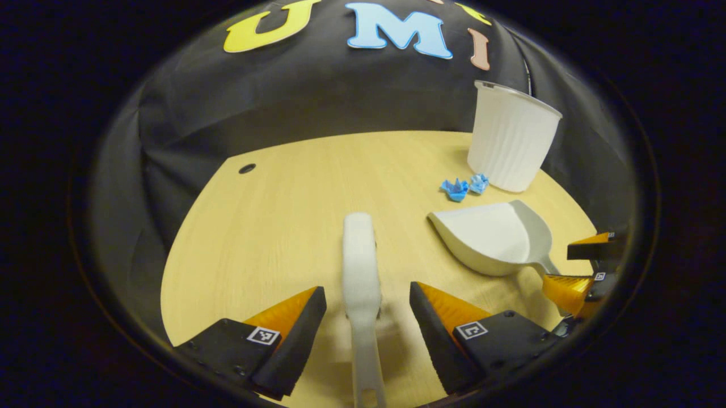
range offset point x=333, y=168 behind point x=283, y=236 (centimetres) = 14
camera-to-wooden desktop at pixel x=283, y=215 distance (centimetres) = 28
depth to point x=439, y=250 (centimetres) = 23
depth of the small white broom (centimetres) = 16
